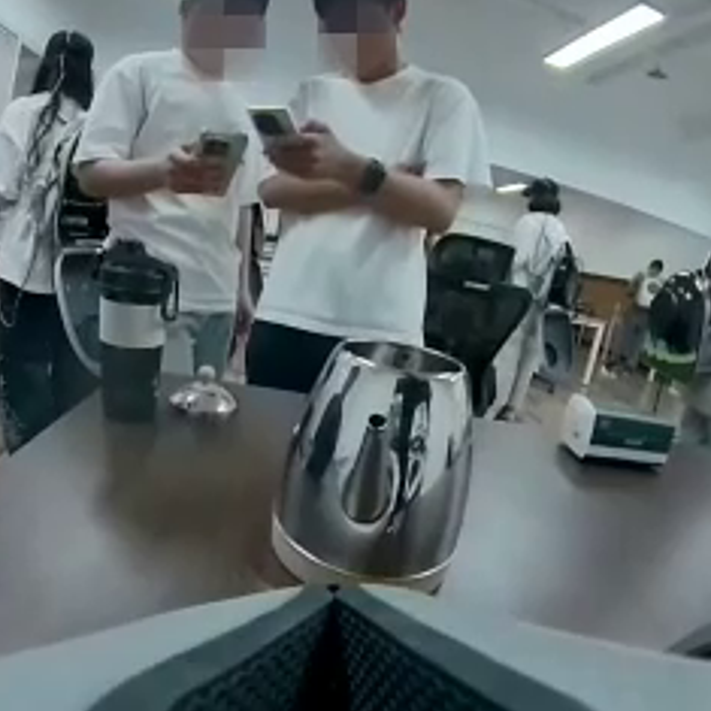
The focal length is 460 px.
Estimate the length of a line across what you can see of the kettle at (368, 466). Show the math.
True size ≈ 13.6 cm
Endpoints: (292, 451), (467, 486)
Size in pixels = sqrt((467 - 292)^2 + (486 - 451)^2) = 178 px
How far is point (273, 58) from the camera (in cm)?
394.8
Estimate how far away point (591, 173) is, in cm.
451.9
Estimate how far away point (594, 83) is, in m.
4.08
